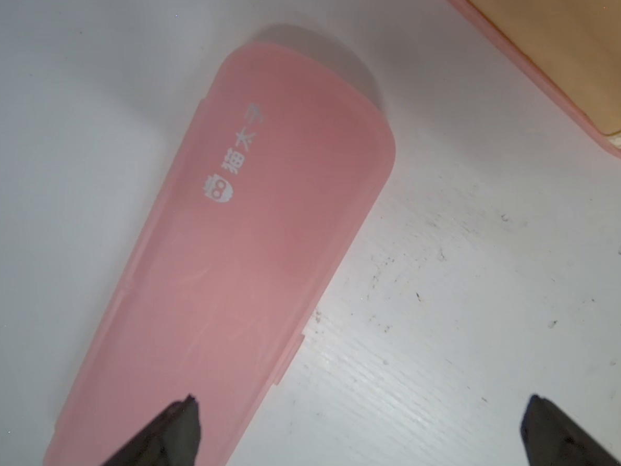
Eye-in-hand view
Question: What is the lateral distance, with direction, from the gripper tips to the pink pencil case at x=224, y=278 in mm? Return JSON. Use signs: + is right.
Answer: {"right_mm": -58}

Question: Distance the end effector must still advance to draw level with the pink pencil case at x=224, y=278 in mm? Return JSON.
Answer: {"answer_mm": 58}

